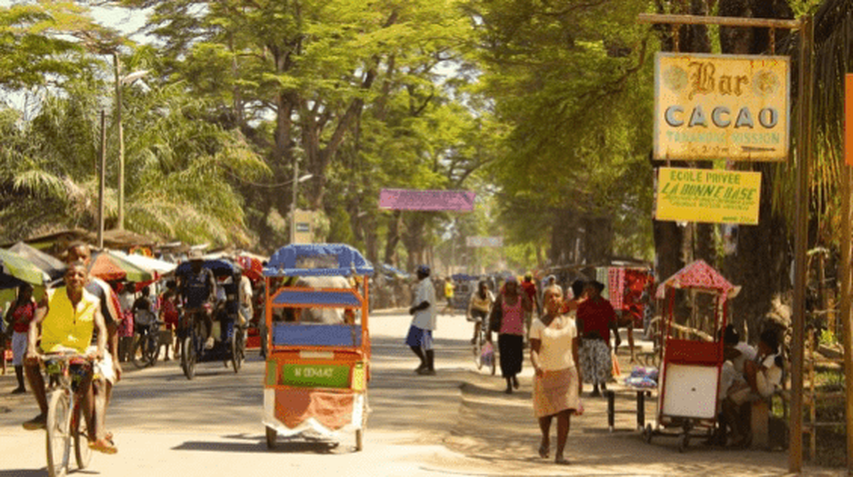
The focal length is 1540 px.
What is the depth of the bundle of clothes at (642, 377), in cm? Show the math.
Endpoints: (625, 379), (658, 379)
True size ≈ 37.5 cm
Size in pixels = 658 - 625 = 33 px
Distance from the camera = focal length × true size / size in pixels = 1540 × 37.5 / 33 = 1750.0 cm
